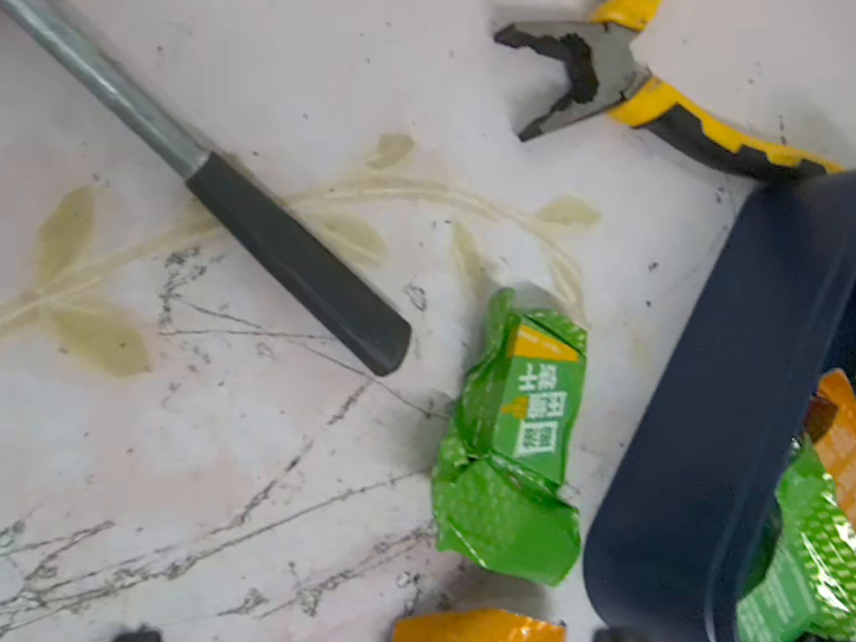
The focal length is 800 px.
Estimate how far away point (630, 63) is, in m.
0.290
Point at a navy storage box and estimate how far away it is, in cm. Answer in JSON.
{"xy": [831, 241], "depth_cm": 27.8}
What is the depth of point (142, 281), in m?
0.219
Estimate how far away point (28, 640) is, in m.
0.197
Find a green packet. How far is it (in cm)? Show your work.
Location: (500, 473)
Edges: (447, 434), (569, 437)
Size in the image = sqrt((569 - 447)**2 + (437 - 434)**2) = 122 px
True size ~ 3.9 cm
Depth = focal length * true size / size in the image = 800 * 3.9 / 122 = 25.6 cm
